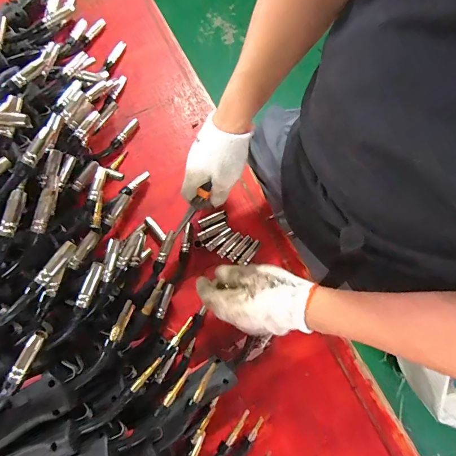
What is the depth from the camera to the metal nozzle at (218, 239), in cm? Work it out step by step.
Opposite edges: (206, 249), (231, 229)
Physical span across the line of sight ~ 5.5 cm
Span in the image = sqrt((231 - 206)**2 + (249 - 229)**2) = 32 px
Focal length ~ 340 px
Distance from the camera = focal length * physical span / span in the image = 340 * 5.5 / 32 = 58.4 cm
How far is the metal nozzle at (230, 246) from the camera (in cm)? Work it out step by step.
Opposite edges: (240, 233), (218, 255)
Physical span across the line of sight ~ 5.3 cm
Span in the image = sqrt((240 - 218)**2 + (255 - 233)**2) = 31 px
Distance from the camera = focal length * physical span / span in the image = 340 * 5.3 / 31 = 58.1 cm
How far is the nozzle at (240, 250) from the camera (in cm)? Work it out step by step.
Opposite edges: (251, 237), (230, 260)
Physical span across the line of sight ~ 5.3 cm
Span in the image = sqrt((251 - 230)**2 + (260 - 237)**2) = 31 px
Distance from the camera = focal length * physical span / span in the image = 340 * 5.3 / 31 = 58.1 cm
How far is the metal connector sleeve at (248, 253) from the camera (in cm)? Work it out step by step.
Opposite edges: (258, 240), (240, 264)
Physical span across the line of sight ~ 5.1 cm
Span in the image = sqrt((258 - 240)**2 + (264 - 240)**2) = 30 px
Distance from the camera = focal length * physical span / span in the image = 340 * 5.1 / 30 = 57.8 cm
